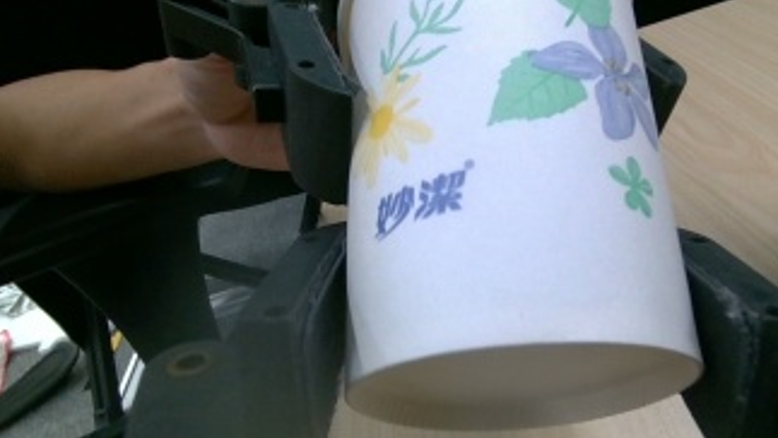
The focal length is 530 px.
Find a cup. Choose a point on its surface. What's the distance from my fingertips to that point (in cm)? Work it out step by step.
Where the fingertips would meet: pixel (492, 258), depth: about 11.2 cm
Cup: pixel (509, 217), depth: about 6.6 cm
Forward = object depth - fingertip depth = 6.6 - 11.2 = -4.6 cm
Right of the fingertips: about -0.2 cm
Down from the fingertips: about -0.8 cm
Distance = sqrt(forward^2 + right^2 + down^2) = sqrt((-4.6)^2 + (-0.2)^2 + (-0.8)^2) = 4.7 cm
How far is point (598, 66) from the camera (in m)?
0.075
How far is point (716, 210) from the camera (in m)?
0.262
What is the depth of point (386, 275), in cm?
7.1
